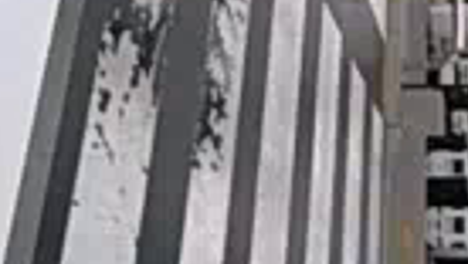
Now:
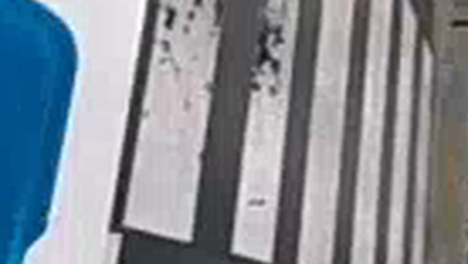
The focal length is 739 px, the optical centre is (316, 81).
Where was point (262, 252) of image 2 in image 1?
out of view
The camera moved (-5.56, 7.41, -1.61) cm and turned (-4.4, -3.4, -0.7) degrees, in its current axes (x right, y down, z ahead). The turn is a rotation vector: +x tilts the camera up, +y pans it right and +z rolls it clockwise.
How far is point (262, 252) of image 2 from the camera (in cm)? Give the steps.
Same point in image 1: out of view, so can't triangulate
Estimated depth ≈ 290.6 cm
